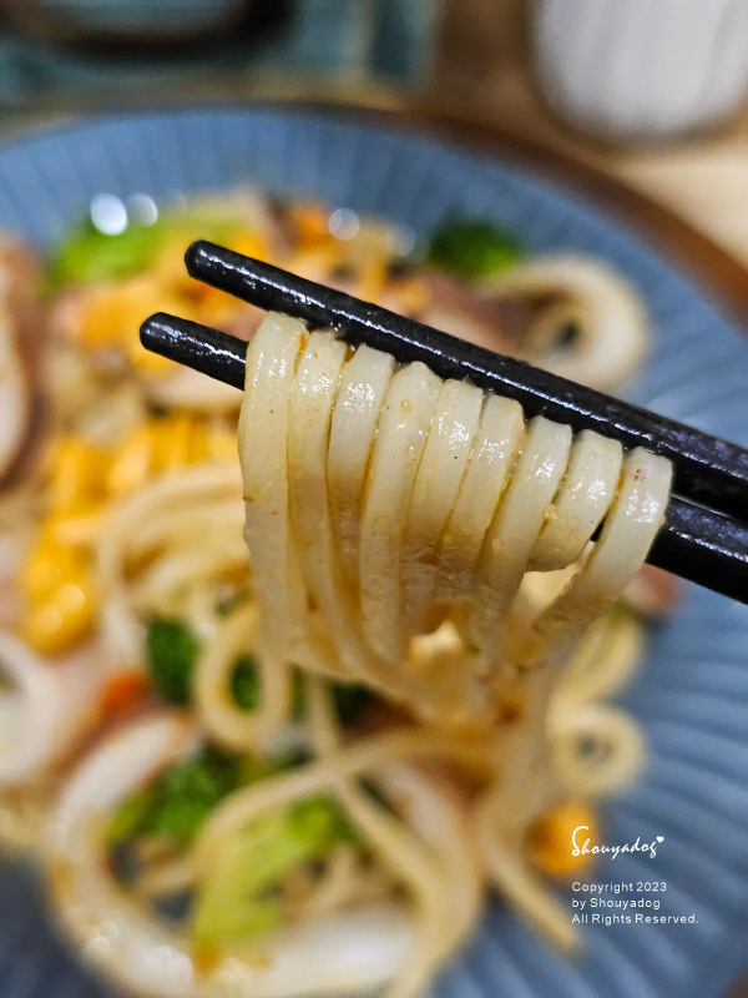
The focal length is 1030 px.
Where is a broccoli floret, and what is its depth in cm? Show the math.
Position in the image: (192, 794)
Edges: (107, 836), (302, 754)
Size in the image = sqrt((302 - 107)^2 + (836 - 754)^2) = 212 px
Actual size ≈ 4.2 cm
Depth = focal length * actual size / size in the image = 1030 * 4.2 / 212 = 20.4 cm
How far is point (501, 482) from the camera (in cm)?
13.0
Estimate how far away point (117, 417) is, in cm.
24.6
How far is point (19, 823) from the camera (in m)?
0.207
